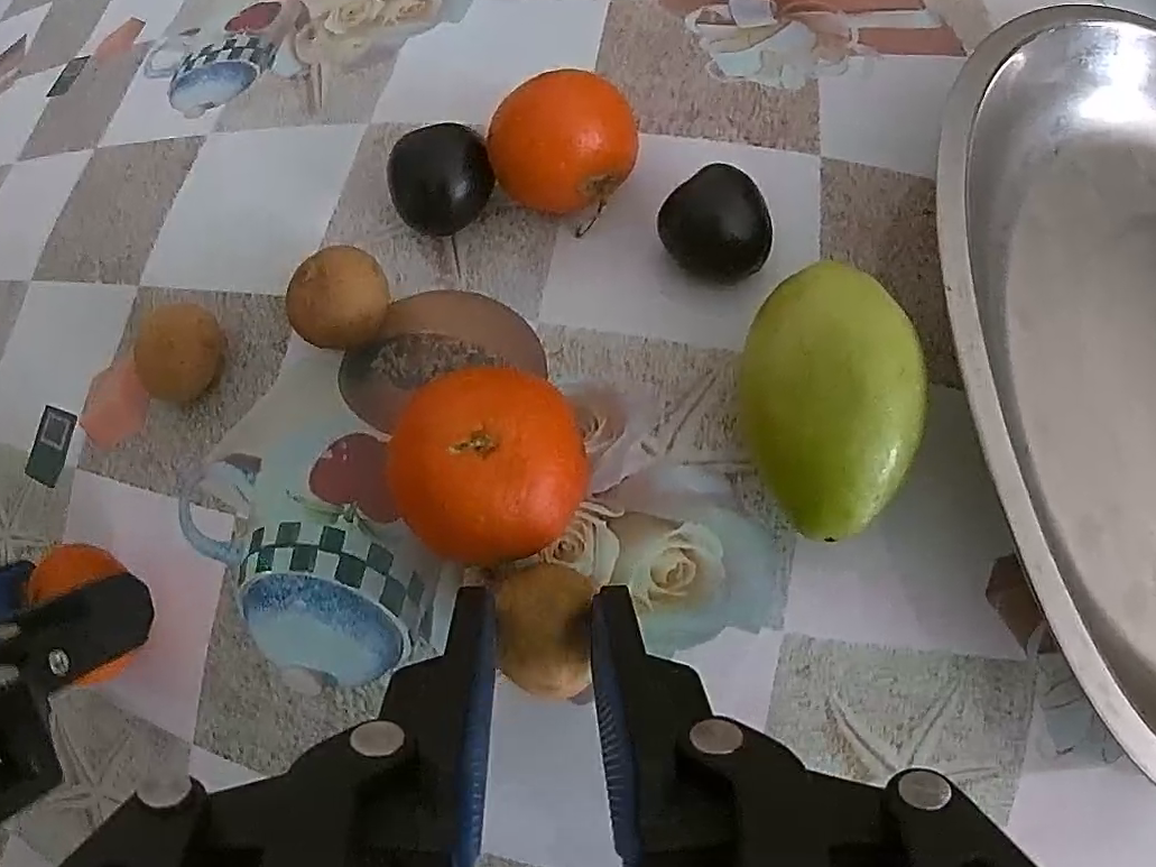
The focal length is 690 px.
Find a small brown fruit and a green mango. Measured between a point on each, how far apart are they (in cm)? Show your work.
Small brown fruit: at (341, 295), depth ≈ 15.1 cm
Green mango: at (832, 386), depth ≈ 11.3 cm
Gap in the image plane ≈ 9.9 cm
Depth gap = 15.1 - 11.3 = 3.8 cm
Distance = √(gap in the image plane² + depth gap²) = √(9.9² + 3.8²) = 10.6 cm
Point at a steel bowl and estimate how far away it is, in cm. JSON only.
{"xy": [1082, 144], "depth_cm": 14.6}
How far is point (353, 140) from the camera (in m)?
0.191
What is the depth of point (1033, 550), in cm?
9.9
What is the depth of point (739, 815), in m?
0.065
